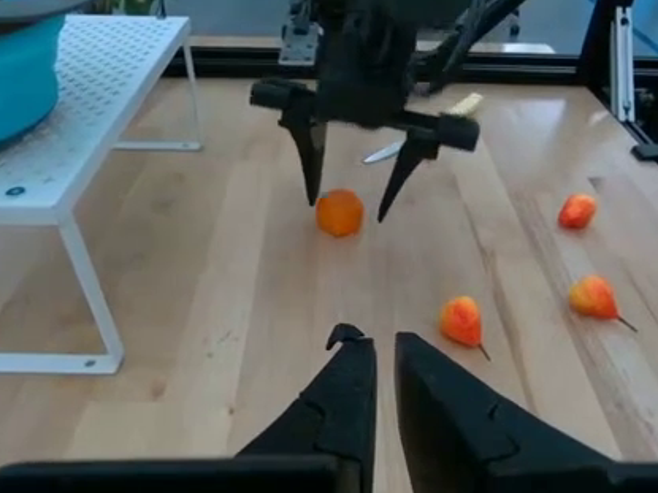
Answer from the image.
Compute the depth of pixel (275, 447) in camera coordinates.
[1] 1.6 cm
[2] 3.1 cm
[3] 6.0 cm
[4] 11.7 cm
[3] 6.0 cm
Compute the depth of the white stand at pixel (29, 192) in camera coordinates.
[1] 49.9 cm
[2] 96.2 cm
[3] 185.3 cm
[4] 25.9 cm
[4] 25.9 cm
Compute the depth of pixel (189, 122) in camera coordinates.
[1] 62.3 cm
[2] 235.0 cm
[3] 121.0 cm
[1] 62.3 cm
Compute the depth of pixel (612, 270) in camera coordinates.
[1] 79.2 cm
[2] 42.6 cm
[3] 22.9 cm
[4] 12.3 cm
[2] 42.6 cm
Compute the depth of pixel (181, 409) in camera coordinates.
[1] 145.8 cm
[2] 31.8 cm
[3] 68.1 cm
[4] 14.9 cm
[2] 31.8 cm
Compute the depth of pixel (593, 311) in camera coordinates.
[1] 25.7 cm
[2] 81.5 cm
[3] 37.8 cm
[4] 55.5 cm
[3] 37.8 cm
